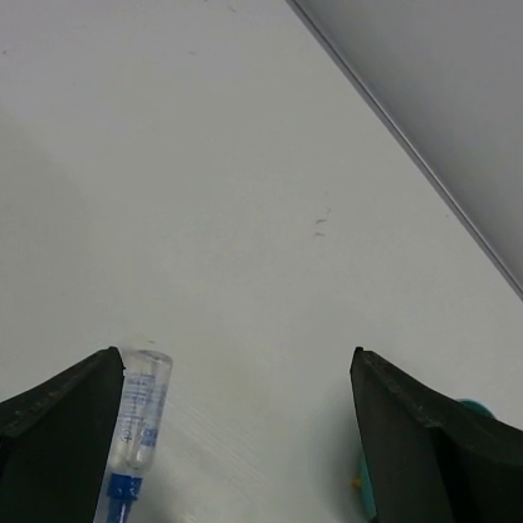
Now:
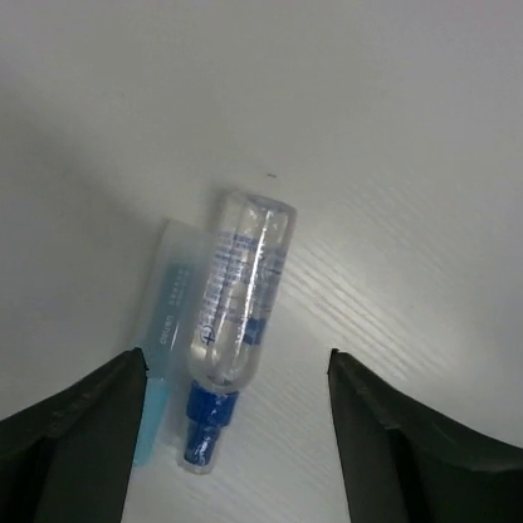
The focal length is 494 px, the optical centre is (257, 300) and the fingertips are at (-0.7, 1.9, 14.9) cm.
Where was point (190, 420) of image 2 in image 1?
[111, 499]
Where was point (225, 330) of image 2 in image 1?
[137, 432]
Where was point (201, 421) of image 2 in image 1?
[120, 496]
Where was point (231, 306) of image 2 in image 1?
[141, 415]
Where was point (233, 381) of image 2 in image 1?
[140, 468]
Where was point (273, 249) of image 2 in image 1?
[160, 385]
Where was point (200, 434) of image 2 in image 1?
[119, 506]
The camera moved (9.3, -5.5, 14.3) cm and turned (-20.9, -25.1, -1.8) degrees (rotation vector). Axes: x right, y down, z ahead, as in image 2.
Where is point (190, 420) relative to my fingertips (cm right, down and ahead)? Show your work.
Match in image 1: (111, 499)
Lens distortion: small
Without the rotation = (111, 499) rotated by (20.9, 25.1, 1.8) degrees = (334, 303)
Parallax in x = 334 - 190 = 144 px
Pixels from centre = 334 - 257 = 77 px
Depth = (focal length * move right - pixels from centre * move ahead) / parallax = (494 * 9.3 - 77 * 14.3) / 144 = (4594.2 - 1101.1) / 144 = 3493.1 / 144 = 24.3 cm
Right of the camera = (x - centre x) * depth / focal length = (190 - 257) * 24.3 / 494 = -3.3 cm
Down from the camera = (y - centre y) * depth / focal length = (420 - 300) * 24.3 / 494 = 5.9 cm
Offset = (right, down, depth) - fingertips = (-3.3, 5.9, 24.3) - (-0.7, 1.9, 14.9) = (-2.6, 4.0, 9.4) cm
Would the fingertips close on that exact spot? no
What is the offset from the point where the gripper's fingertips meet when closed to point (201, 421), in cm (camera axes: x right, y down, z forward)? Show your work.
Match in image 1: (120, 496)
Lens distortion: small
Without the rotation = (120, 496) rotated by (20.9, 25.1, 1.8) degrees = (342, 301)
Parallax in x = 342 - 201 = 141 px
Pixels from centre = 342 - 257 = 85 px
Depth = (focal length * move right - pixels from centre * move ahead) / parallax = (494 * 9.3 - 85 * 14.3) / 141 = (4594.2 - 1215.5) / 141 = 3378.7 / 141 = 24.0 cm
Right of the camera = (x - centre x) * depth / focal length = (201 - 257) * 24.0 / 494 = -2.7 cm
Down from the camera = (y - centre y) * depth / focal length = (421 - 300) * 24.0 / 494 = 5.9 cm
Offset = (right, down, depth) - fingertips = (-2.7, 5.9, 24.0) - (-0.7, 1.9, 14.9) = (-2.0, 4.0, 9.1) cm
Would the fingertips close on that exact spot? no
